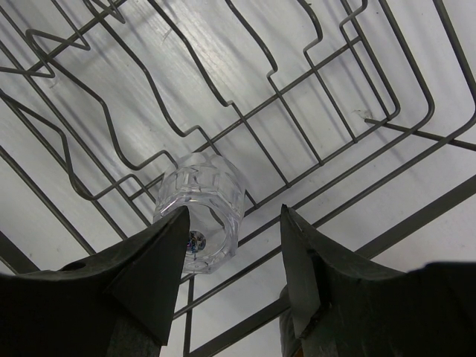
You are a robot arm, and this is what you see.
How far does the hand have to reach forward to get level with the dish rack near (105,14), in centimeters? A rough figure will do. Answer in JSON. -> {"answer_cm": 14}
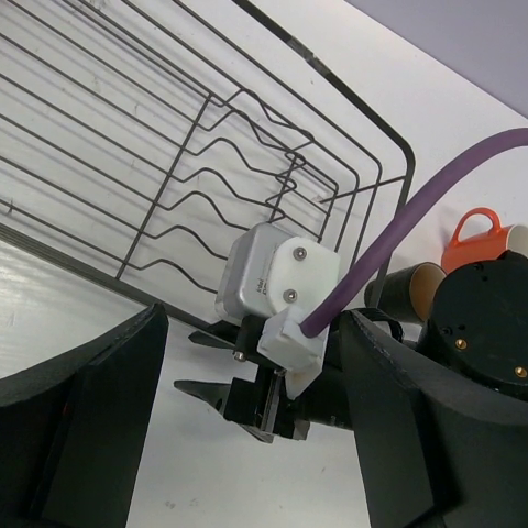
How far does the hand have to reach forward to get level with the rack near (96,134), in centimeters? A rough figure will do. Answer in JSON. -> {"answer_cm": 25}
